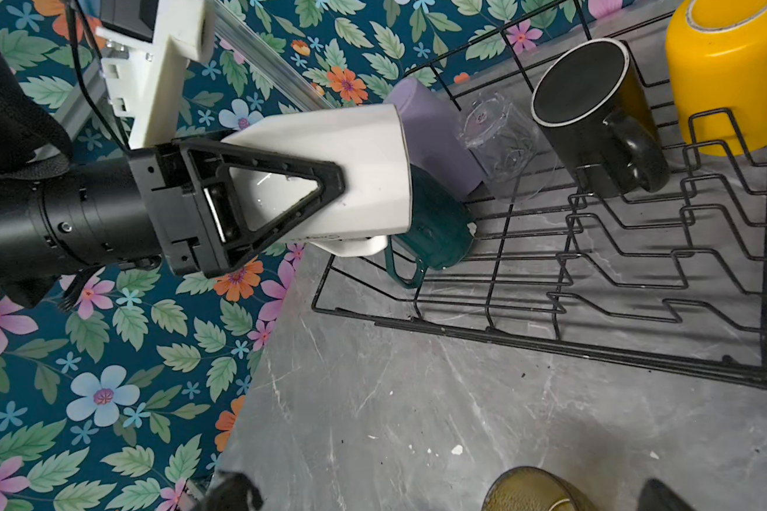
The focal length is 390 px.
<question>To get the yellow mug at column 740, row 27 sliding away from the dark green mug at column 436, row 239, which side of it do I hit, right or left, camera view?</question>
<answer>Left</answer>
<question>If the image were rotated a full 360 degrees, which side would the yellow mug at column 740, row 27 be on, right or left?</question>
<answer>Right</answer>
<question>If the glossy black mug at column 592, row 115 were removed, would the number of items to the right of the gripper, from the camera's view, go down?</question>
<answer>Yes</answer>
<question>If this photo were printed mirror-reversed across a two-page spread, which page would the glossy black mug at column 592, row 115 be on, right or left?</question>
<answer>Left</answer>
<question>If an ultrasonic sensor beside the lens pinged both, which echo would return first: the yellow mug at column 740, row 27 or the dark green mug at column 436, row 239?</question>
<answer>The yellow mug</answer>
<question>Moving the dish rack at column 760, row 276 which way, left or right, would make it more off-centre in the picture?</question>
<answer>Right</answer>
